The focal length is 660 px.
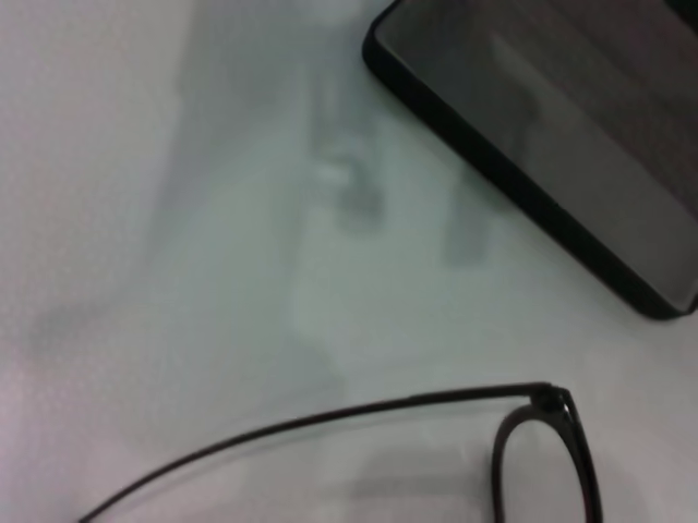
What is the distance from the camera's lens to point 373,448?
213 mm

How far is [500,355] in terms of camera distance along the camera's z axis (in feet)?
0.77

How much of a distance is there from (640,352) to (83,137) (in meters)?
0.21

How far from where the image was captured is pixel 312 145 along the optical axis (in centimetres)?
23.3

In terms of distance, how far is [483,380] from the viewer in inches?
9.11

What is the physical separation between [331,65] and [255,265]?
81 mm

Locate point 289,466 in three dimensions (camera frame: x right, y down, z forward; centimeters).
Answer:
(-2.1, 6.3, 20.4)

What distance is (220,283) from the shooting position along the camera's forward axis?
21.1 cm

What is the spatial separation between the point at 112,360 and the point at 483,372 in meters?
0.12

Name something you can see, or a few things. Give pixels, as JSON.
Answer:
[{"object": "case", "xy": [545, 143]}]

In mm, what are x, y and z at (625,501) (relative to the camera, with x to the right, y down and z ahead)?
(96, 85, 237)

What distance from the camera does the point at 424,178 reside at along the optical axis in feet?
0.80

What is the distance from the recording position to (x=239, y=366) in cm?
20.6

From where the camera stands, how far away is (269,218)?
0.727 ft

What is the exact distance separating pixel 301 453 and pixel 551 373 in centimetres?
9.6

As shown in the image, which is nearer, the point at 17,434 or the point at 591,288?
the point at 17,434
